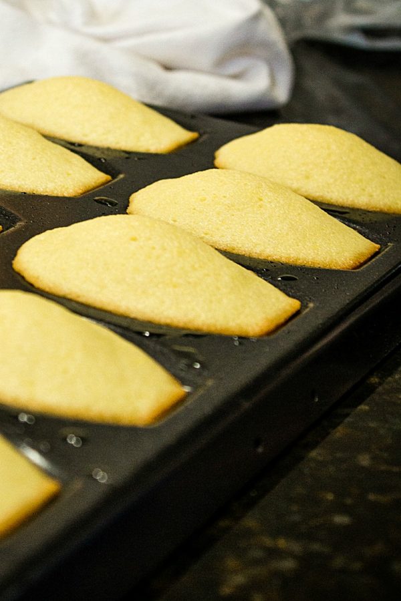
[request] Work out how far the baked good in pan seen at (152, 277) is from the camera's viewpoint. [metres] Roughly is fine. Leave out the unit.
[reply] 0.29
